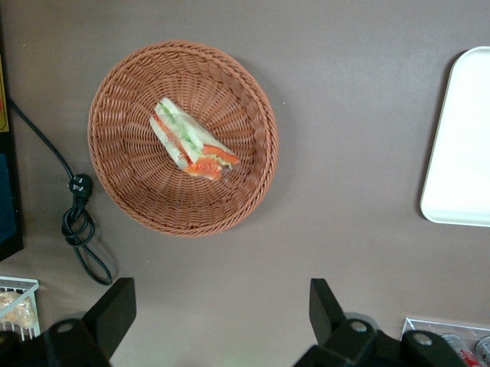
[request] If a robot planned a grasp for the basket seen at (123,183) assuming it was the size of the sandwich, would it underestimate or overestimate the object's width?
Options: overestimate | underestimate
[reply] underestimate
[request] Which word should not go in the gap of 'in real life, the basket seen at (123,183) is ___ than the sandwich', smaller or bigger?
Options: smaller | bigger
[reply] smaller
